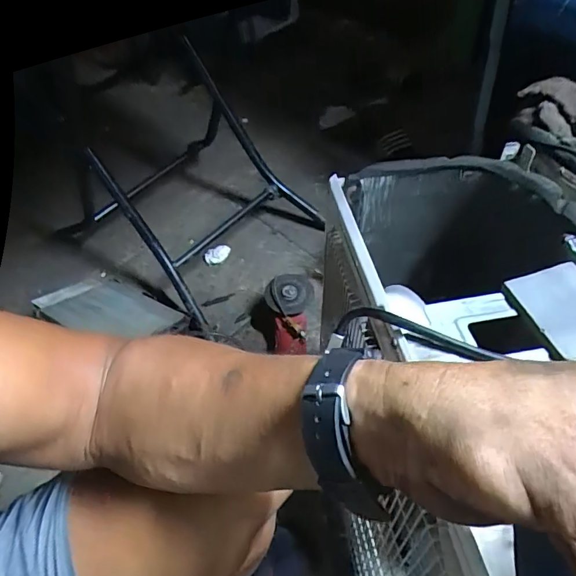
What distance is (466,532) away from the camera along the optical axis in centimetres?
27.3

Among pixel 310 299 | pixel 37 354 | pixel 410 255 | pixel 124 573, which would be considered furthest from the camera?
pixel 310 299

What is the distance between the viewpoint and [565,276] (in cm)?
38.0

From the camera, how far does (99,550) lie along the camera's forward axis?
36.0cm

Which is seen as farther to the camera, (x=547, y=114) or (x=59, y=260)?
(x=59, y=260)

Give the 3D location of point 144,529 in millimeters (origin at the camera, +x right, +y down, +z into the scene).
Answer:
(-108, 182, 349)

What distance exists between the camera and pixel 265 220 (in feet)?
3.972

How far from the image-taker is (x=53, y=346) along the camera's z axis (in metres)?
0.293

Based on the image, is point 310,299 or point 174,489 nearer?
point 174,489

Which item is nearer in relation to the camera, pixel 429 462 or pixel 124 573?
pixel 429 462

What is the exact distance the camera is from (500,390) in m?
0.172

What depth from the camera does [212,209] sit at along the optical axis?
129.0 cm

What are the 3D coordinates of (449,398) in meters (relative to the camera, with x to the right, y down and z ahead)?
(0.062, 0.042, 0.177)

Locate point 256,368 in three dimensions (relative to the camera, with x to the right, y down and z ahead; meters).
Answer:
(-0.018, 0.046, 0.264)

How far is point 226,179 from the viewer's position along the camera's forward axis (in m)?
1.375

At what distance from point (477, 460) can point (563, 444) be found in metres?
0.028

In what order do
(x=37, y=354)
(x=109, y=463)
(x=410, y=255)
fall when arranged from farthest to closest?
1. (x=410, y=255)
2. (x=109, y=463)
3. (x=37, y=354)

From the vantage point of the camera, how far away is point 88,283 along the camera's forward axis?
1074 mm

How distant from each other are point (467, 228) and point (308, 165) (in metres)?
0.709

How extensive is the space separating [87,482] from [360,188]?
1.295ft

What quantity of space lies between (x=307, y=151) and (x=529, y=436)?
1.094 metres

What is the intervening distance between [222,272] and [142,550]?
0.812 m

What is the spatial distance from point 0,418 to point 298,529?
689mm
